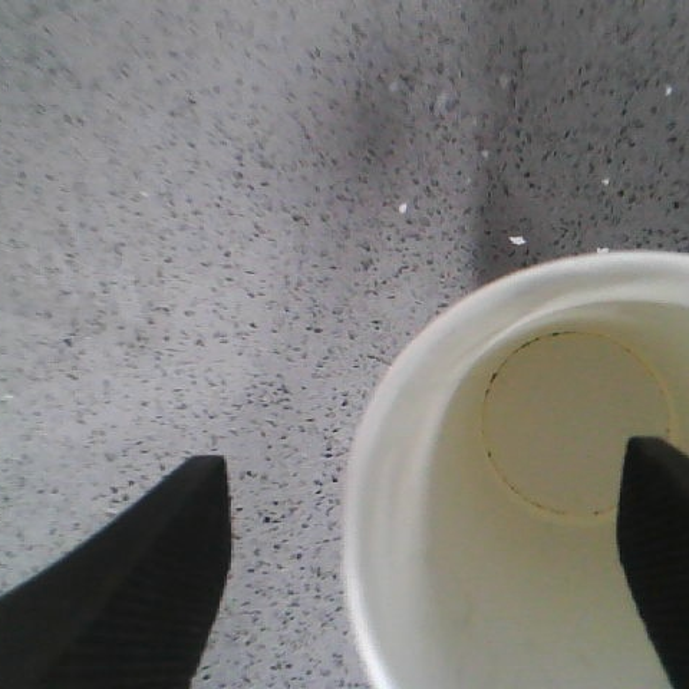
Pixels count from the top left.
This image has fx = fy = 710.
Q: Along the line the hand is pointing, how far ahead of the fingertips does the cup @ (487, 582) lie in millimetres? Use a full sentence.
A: Ignoring sideways offset, the cup @ (487, 582) is ahead of the fingertips along the gripper's pointing direction by 34 millimeters.
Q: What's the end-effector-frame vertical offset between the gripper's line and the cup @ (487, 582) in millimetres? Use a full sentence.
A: The vertical component of the cup @ (487, 582)'s offset from the gripper axis, in the wrist image, is 50 millimeters down.
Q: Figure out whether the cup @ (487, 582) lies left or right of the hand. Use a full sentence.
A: From the hand's current position, the cup @ (487, 582) is to the right.
